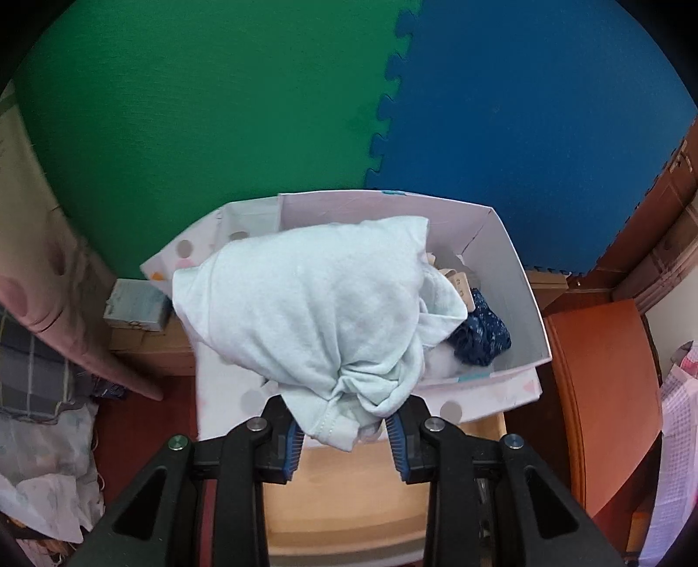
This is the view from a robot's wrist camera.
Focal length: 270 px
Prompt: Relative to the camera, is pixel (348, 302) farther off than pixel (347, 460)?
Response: no

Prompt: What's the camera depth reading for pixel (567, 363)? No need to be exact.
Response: about 0.31 meters

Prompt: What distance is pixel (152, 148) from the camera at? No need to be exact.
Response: about 0.30 meters

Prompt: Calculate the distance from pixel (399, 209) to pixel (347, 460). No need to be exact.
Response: about 0.37 meters

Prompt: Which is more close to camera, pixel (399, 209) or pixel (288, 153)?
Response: pixel (399, 209)

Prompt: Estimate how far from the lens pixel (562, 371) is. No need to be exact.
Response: about 0.31 meters

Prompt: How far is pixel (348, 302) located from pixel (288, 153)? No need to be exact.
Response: about 0.39 meters

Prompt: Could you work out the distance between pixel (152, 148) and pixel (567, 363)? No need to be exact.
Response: about 0.75 meters

